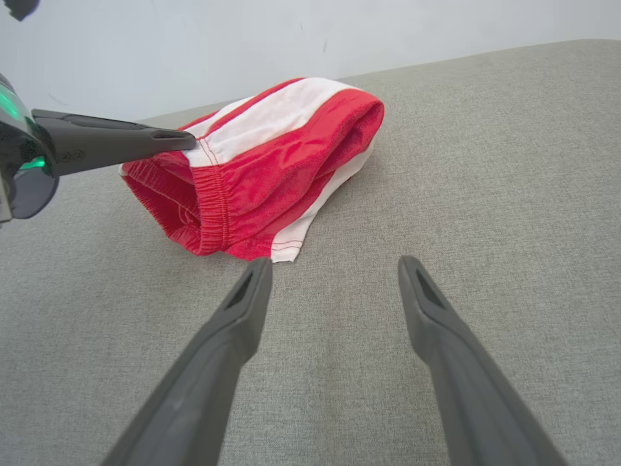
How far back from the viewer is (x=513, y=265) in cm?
18.7

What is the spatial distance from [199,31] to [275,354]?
57.4cm

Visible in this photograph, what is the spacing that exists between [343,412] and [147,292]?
167 mm

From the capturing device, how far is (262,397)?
7.44 inches

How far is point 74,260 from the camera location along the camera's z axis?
0.956ft

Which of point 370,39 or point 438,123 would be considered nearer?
point 438,123

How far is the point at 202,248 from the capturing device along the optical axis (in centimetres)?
22.6

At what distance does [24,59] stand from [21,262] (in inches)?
21.69

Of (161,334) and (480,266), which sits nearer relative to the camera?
(480,266)

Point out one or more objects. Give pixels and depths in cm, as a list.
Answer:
- garment (281, 149): 21.4 cm

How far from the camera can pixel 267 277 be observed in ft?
0.332

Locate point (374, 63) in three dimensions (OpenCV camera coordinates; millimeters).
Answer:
(113, -302, 554)

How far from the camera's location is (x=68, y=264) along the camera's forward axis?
0.291m

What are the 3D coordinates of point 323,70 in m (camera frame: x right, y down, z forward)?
(0.024, -0.295, 0.573)

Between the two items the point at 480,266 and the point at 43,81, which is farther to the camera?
the point at 43,81

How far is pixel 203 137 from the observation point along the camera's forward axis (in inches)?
9.03

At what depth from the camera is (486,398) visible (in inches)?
2.33

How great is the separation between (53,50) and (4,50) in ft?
0.339
